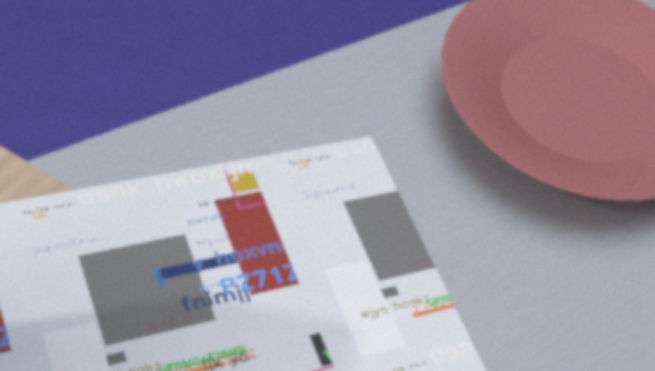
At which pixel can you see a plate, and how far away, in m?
(588, 90), 0.651 m

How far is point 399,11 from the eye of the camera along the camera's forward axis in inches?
80.07

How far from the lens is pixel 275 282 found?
0.544 metres

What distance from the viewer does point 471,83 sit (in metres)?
0.630

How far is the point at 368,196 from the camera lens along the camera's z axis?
58.5 cm

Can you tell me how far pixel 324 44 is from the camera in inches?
77.00

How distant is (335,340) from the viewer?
52.7cm

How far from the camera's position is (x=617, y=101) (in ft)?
2.127

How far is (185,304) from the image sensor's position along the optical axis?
1.740 ft
